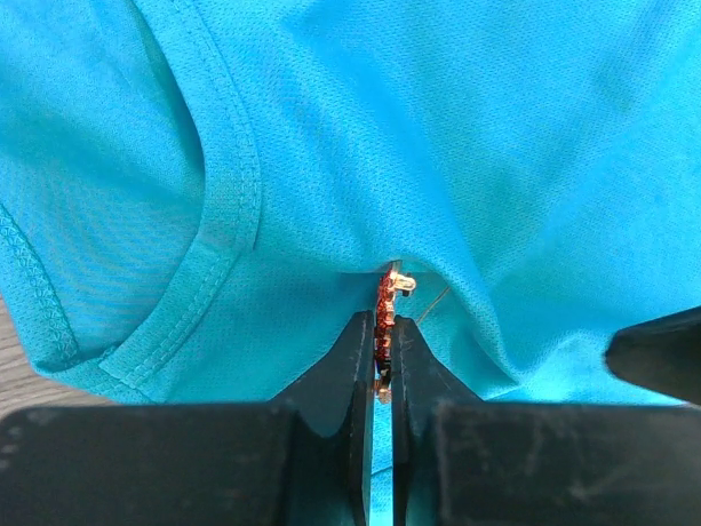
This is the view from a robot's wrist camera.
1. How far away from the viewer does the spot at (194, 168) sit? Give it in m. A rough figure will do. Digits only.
0.15
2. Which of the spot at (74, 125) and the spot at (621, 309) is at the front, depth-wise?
spot at (74, 125)
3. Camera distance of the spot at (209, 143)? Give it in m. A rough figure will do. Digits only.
0.14
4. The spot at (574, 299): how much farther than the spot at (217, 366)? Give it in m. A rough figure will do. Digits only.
0.03
